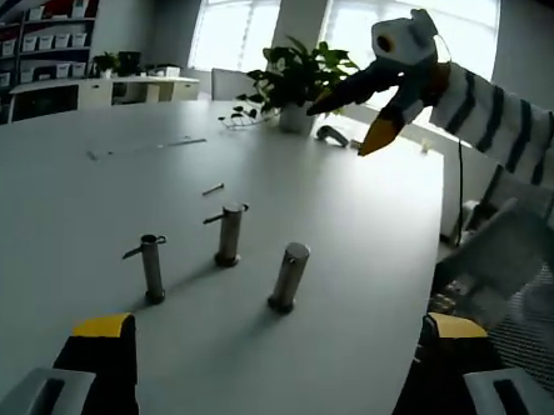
(1) From this vantage point, how far off is point 457,98? I need it in millimetres.
Solution: 265 mm.
(2) What is the range offset of point 113,228 behind point 171,324? I need it in millimetres.
Solution: 82 mm.
(3) How far is point 454,181 from me, looking through this camera? I need it in millimetres.
Solution: 2005 mm.
(4) camera to point 164,278 distance pls
I need it in millimetres.
Solution: 228 mm.
(5) Point 79,243 closer than 520 mm to the lens? Answer yes or no.
Solution: Yes.
